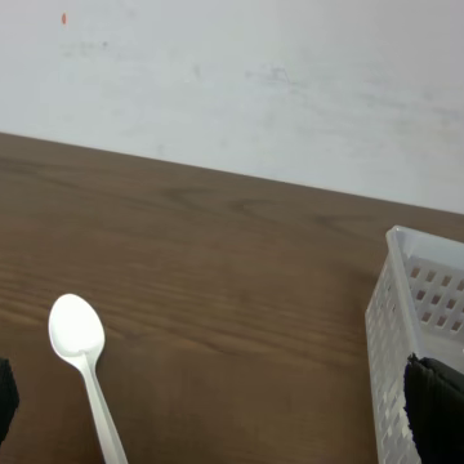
Operator: For the slowest grab of the spoon located at (75, 326), should the gripper parked at the right or left edge of the picture be used?
[A] right
[B] left
Robot: [A]
Operator: If the gripper visits the spoon located at (75, 326) and then comes home, is the outward part of the trip rightward as seen from the wrist camera?
[A] no
[B] yes
Robot: [A]
